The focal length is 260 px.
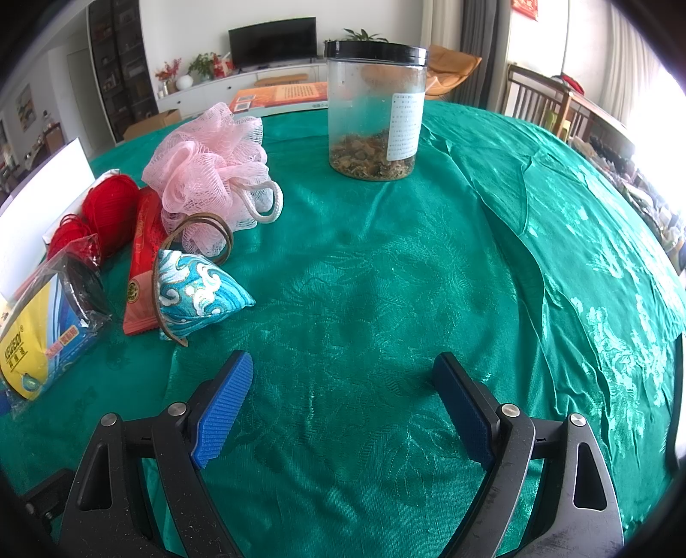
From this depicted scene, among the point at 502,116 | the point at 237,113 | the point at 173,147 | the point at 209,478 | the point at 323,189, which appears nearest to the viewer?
the point at 209,478

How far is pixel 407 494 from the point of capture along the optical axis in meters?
0.078

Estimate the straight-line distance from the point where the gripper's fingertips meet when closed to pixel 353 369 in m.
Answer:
0.016

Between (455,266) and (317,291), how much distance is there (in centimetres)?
8.4

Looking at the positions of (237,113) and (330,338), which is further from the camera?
(237,113)

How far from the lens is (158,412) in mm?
97

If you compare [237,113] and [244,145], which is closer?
[244,145]

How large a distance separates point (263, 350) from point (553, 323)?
168mm

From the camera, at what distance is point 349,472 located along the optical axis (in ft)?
0.282

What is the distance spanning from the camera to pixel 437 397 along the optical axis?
10.4 cm

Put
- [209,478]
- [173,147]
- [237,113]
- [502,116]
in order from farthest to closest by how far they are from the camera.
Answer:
1. [502,116]
2. [237,113]
3. [173,147]
4. [209,478]

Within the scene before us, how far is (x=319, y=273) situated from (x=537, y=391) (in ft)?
0.449

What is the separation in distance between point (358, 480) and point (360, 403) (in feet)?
0.112

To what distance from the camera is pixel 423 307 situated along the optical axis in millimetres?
133

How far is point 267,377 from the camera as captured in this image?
0.112 metres

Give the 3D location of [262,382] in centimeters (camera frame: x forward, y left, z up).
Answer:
(11.1, 3.5, -4.4)

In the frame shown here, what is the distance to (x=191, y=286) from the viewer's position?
103mm

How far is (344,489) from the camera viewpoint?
0.267ft

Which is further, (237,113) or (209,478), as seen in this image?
(237,113)

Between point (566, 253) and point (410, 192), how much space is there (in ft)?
0.477

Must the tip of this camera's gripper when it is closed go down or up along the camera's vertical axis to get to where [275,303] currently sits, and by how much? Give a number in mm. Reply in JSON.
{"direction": "up", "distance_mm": 26}

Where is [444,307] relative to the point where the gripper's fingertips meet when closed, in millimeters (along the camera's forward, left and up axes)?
(4, -55, 24)

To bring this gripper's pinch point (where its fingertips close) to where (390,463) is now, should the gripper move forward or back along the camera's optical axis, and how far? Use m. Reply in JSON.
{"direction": "back", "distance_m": 0.041}

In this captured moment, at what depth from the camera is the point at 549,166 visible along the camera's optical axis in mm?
268

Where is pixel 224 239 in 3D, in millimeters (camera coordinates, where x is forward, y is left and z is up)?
(148, 69, 27)

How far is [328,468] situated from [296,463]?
13mm

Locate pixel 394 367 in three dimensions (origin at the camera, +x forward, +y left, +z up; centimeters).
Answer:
(11.4, -2.5, -3.7)
